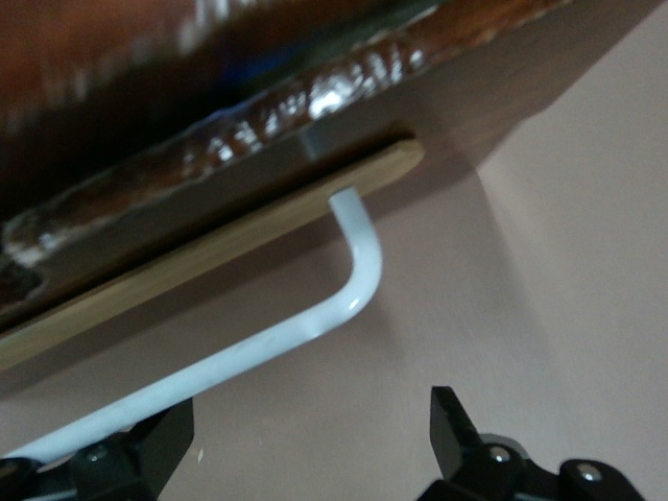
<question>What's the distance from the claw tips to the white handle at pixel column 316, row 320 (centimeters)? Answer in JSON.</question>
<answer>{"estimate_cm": 8.5}</answer>
